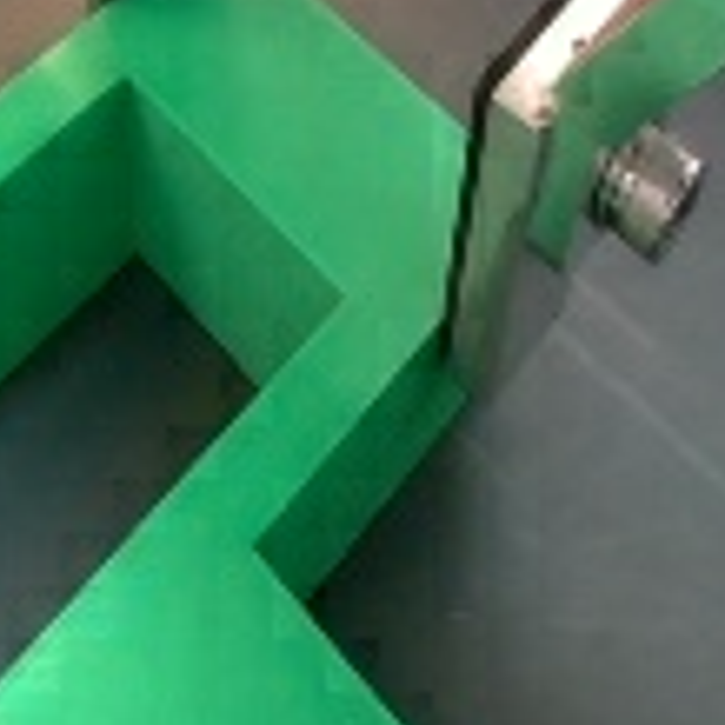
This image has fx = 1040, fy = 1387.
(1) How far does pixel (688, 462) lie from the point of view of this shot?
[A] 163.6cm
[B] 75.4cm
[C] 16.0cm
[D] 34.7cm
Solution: C
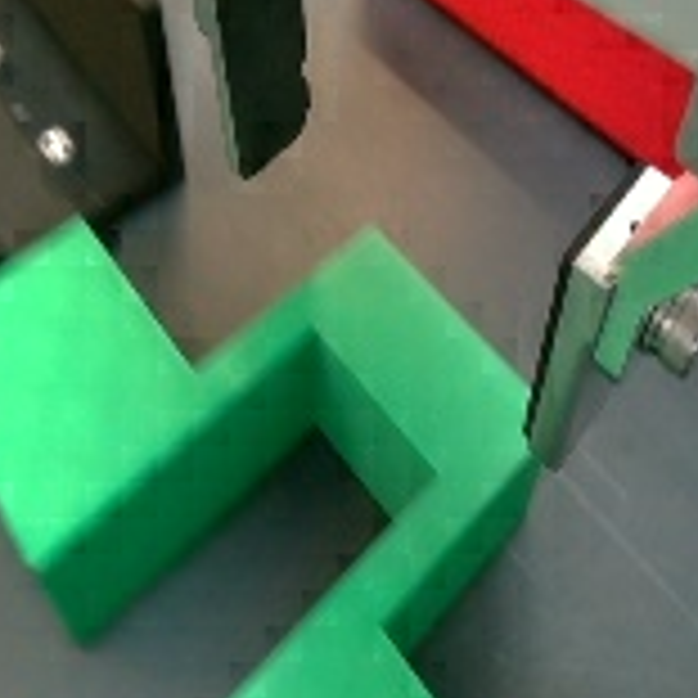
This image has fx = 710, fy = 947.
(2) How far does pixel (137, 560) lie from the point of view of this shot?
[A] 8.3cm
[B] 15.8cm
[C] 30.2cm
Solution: B
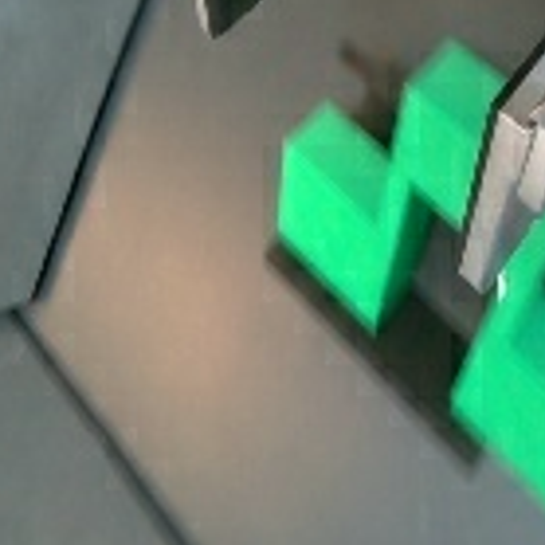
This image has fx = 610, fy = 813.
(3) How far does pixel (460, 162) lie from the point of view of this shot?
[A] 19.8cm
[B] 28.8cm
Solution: A
